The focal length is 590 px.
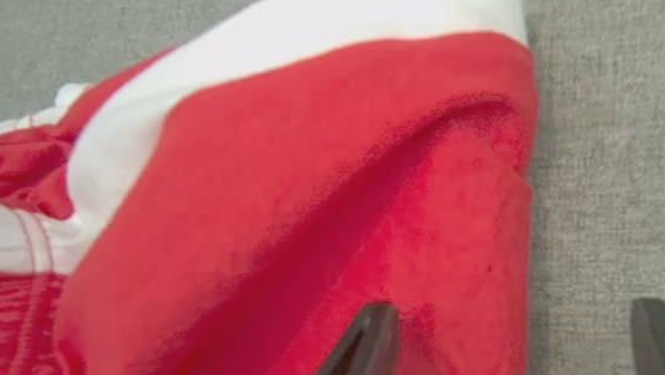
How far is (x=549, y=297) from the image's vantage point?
118mm

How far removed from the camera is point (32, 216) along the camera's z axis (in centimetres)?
15.5

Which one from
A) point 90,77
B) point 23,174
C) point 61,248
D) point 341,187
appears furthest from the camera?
point 90,77

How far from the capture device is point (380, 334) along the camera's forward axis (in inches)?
3.72

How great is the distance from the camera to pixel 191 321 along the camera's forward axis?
117 mm

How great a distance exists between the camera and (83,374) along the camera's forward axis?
0.130 meters

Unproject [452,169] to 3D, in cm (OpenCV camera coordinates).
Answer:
(2.3, -0.4, 11.3)

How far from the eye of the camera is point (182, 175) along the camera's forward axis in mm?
123

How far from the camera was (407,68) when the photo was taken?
114 mm

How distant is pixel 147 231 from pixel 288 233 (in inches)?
1.12

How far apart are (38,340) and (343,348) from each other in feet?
0.258

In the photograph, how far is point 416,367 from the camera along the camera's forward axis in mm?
108

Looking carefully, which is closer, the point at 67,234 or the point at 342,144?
the point at 342,144

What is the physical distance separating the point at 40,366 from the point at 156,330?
0.036m

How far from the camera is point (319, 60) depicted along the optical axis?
120 mm

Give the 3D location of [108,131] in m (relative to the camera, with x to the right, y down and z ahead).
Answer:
(-0.045, -0.011, 0.140)

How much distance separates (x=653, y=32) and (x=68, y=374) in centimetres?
14.4

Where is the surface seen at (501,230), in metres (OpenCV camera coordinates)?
(0.031, 0.008, 0.108)

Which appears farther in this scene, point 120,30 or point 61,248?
point 120,30

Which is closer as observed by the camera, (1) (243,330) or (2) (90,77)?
(1) (243,330)

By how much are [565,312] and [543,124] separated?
44 mm

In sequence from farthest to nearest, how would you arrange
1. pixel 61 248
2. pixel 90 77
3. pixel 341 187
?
pixel 90 77
pixel 61 248
pixel 341 187

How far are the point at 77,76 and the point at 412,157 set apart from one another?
0.533 ft
